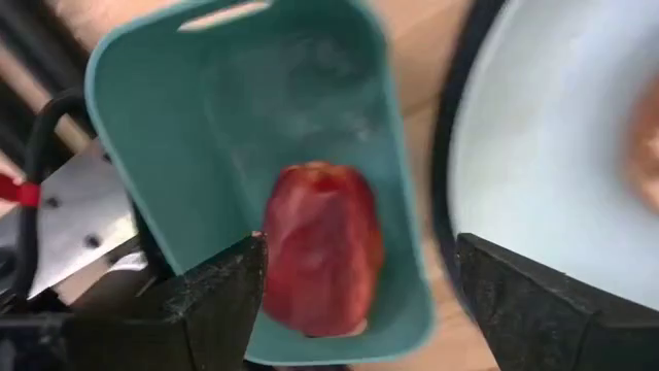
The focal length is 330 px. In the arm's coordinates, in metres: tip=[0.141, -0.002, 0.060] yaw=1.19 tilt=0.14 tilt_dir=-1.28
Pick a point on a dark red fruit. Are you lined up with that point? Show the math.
Dark red fruit: pixel (321, 247)
Going straight down, the gripper lands at: (367, 166)
Offset right in the image ~ -0.019 m
Offset up in the image ~ -0.025 m
Image right, in the arm's axes = (cos(yaw), sin(yaw)) = (cos(1.19), sin(1.19)) = (0.372, 0.928)
Image up, in the arm's axes = (-sin(yaw), cos(yaw)) = (-0.928, 0.372)
Move = offset right * image right + offset up * image up = -0.019 * (0.372, 0.928) + (-0.025) * (-0.928, 0.372) = (0.016, -0.027) m
Goal = tip + move = (0.141, -0.002) + (0.016, -0.027) = (0.157, -0.029) m
Length of the move = sqrt(0.016**2 + (-0.027)**2) = 0.031 m
Lined up (within 0.02 m)? 0.031 >= 0.02, so no
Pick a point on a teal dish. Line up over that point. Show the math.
Teal dish: pixel (207, 124)
Going straight down, the gripper lands at: (367, 166)
Offset right in the image ~ -0.083 m
Offset up in the image ~ 0.022 m
Image right, in the arm's axes = (cos(yaw), sin(yaw)) = (cos(1.19), sin(1.19)) = (0.372, 0.928)
Image up, in the arm's axes = (-sin(yaw), cos(yaw)) = (-0.928, 0.372)
Move = offset right * image right + offset up * image up = -0.083 * (0.372, 0.928) + 0.022 * (-0.928, 0.372) = (-0.051, -0.069) m
Goal = tip + move = (0.141, -0.002) + (-0.051, -0.069) = (0.090, -0.071) m
Length of the move = sqrt((-0.051)**2 + (-0.069)**2) = 0.086 m
Lined up to begin with (within 0.02 m)? 0.086 >= 0.02, so no
